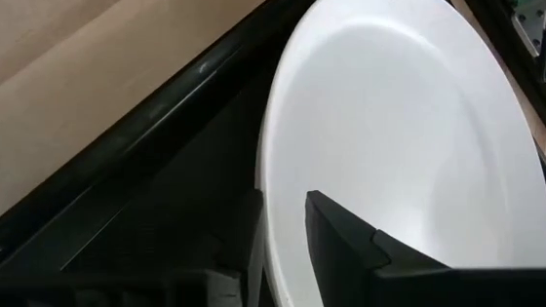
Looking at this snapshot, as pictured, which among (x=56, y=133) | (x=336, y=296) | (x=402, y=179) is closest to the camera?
(x=336, y=296)

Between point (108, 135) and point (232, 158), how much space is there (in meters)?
0.055

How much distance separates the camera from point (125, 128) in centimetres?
9.9

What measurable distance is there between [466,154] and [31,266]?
259mm

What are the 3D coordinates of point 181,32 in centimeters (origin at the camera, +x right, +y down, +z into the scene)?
(-4.1, -5.4, 14.0)

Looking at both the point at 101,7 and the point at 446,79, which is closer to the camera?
the point at 101,7

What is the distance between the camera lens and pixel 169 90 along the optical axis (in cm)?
10.9

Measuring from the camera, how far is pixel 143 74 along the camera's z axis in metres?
0.127

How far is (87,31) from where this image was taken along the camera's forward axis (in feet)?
0.389

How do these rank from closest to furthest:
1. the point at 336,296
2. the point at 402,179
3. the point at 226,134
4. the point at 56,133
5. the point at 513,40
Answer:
the point at 336,296 → the point at 56,133 → the point at 226,134 → the point at 402,179 → the point at 513,40

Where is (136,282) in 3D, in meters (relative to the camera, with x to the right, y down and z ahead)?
(-0.015, 0.014, 0.034)

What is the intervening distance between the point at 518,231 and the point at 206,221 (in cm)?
23.7

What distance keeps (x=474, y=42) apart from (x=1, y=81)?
10.76 inches

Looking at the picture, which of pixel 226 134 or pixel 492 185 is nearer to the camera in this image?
pixel 226 134

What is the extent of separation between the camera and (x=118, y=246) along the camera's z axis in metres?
0.109

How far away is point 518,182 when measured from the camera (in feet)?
0.802

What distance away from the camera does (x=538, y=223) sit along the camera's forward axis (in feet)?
0.772

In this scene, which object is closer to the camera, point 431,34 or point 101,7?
point 101,7

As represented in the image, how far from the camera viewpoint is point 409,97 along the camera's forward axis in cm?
21.0

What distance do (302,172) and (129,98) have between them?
3.22 inches

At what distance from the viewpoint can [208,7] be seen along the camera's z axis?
149 mm

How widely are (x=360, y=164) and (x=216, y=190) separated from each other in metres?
0.084

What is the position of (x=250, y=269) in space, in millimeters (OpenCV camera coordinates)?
(-5, 25, 68)
